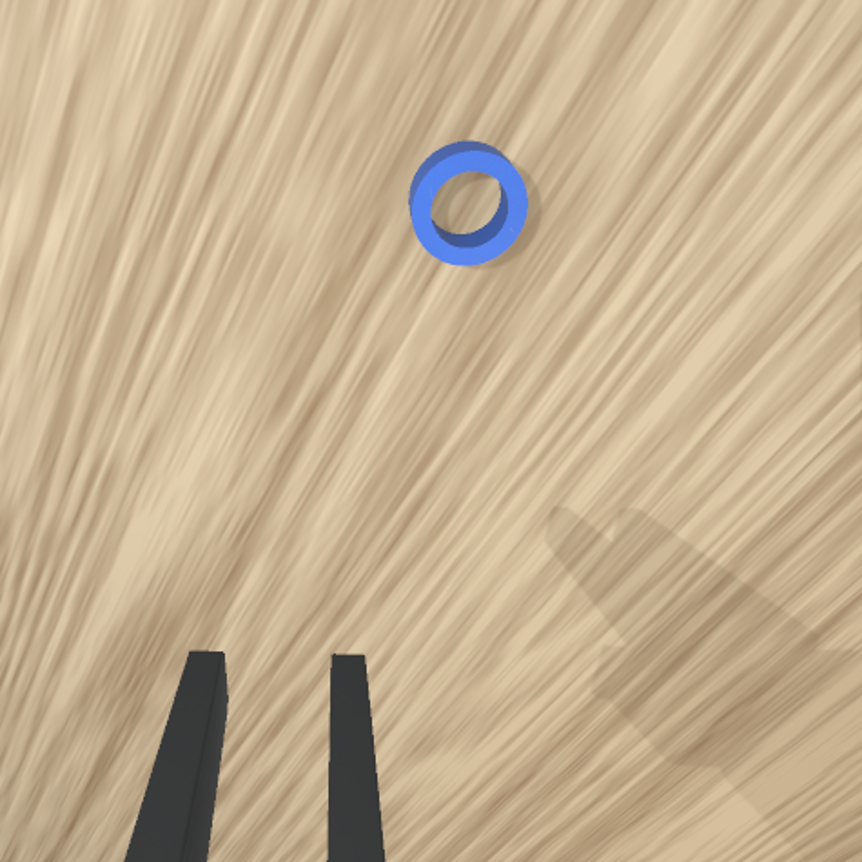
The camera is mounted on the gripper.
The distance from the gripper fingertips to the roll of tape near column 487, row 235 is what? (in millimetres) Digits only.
236
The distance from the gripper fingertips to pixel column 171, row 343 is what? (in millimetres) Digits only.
249
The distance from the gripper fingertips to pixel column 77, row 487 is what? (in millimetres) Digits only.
299
